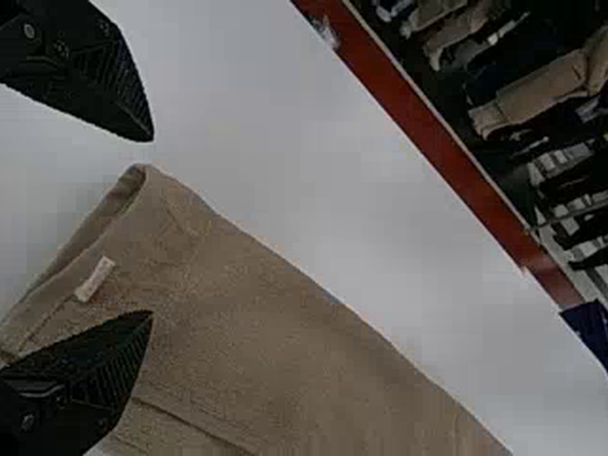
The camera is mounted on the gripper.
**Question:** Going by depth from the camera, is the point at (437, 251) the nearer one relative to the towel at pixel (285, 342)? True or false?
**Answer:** False

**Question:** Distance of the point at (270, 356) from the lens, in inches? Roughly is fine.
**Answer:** 13in

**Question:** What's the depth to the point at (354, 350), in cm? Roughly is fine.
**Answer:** 38cm

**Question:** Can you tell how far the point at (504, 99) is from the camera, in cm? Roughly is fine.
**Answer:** 358cm

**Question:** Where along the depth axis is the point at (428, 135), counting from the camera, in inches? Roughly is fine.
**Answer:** 120in

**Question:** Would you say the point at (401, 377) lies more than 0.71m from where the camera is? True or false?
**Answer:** False

